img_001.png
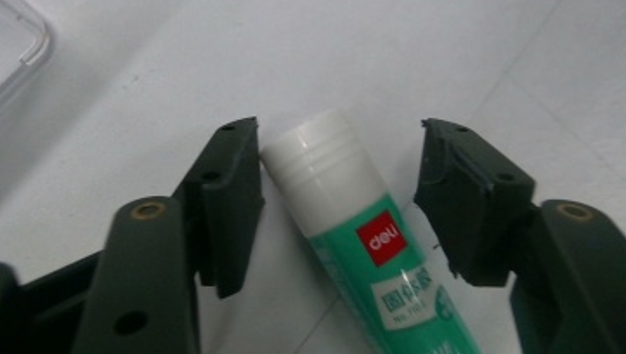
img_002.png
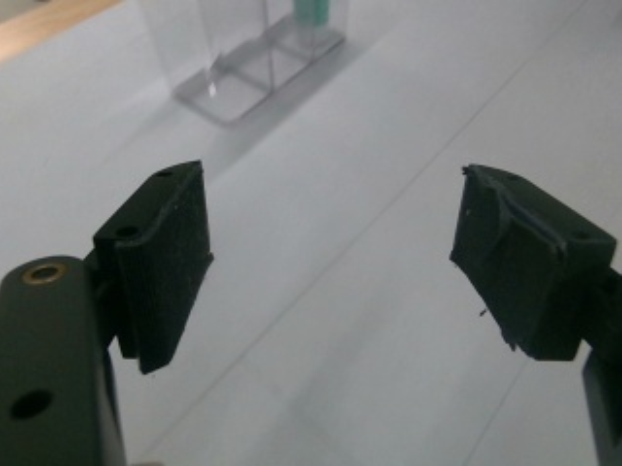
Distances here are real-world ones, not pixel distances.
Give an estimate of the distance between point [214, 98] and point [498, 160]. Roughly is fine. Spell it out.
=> seventeen centimetres
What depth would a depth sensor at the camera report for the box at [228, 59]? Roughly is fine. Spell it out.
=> twenty-three centimetres
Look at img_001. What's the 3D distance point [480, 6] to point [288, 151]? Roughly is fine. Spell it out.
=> nine centimetres
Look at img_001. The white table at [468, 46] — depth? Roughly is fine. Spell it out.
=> twelve centimetres
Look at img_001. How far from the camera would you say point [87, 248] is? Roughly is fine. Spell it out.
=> ten centimetres
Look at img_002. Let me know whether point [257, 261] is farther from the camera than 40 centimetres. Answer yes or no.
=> no
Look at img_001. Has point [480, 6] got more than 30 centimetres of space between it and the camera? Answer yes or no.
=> no
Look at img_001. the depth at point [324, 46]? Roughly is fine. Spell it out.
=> twelve centimetres
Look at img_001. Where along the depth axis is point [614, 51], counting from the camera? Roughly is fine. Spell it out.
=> thirteen centimetres
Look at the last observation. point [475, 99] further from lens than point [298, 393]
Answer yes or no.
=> yes
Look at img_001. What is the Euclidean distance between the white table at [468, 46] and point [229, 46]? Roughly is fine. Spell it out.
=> eight centimetres
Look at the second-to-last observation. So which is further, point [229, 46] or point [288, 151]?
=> point [229, 46]
